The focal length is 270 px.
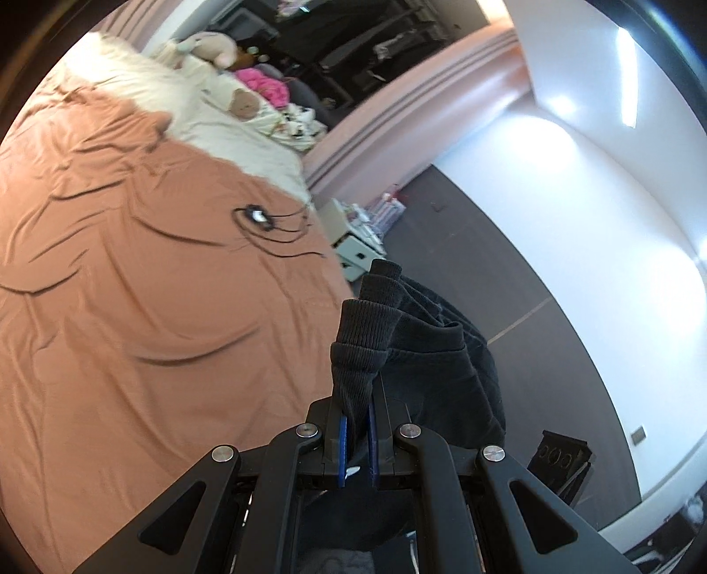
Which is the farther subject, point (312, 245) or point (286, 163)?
point (286, 163)

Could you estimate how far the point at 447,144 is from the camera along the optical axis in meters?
1.62

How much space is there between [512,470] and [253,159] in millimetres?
1227

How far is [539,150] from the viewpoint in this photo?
1.41 metres

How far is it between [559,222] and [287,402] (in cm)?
174.1

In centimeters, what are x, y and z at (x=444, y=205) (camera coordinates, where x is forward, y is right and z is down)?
(171.9, 59.1, -69.3)

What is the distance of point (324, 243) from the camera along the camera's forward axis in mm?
979

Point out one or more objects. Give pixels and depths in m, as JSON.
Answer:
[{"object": "orange bedspread", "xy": [154, 309], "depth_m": 0.356}]

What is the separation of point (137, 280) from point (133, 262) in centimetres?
4.2

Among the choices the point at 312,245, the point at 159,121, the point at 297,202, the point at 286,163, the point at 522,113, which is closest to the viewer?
the point at 159,121

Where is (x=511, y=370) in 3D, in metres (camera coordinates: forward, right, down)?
(1.291, 0.829, 0.337)

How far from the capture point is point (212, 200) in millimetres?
612

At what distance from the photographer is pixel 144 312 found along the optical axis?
13.27 inches

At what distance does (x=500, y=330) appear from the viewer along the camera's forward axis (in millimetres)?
1372

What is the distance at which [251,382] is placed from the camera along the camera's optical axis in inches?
17.39

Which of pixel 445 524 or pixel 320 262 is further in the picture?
pixel 320 262

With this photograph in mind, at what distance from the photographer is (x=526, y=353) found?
126.7 centimetres

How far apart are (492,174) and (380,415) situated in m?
2.00
